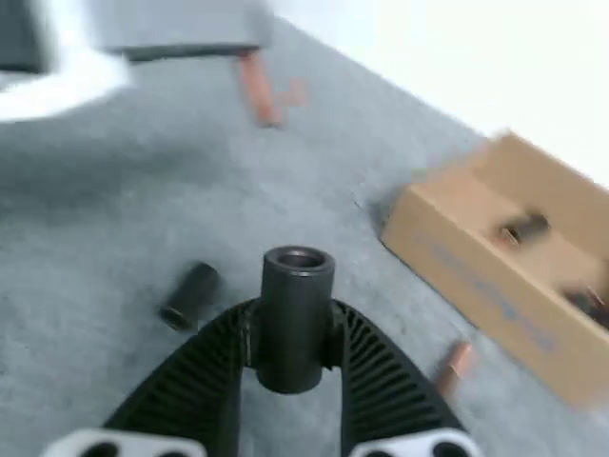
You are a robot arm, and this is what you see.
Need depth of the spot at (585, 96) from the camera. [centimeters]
approximately 38.2 centimetres
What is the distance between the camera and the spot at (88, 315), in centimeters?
approximately 21.4 centimetres
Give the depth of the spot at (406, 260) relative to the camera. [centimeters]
approximately 28.5 centimetres
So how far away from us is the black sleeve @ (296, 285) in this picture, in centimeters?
approximately 10.8 centimetres
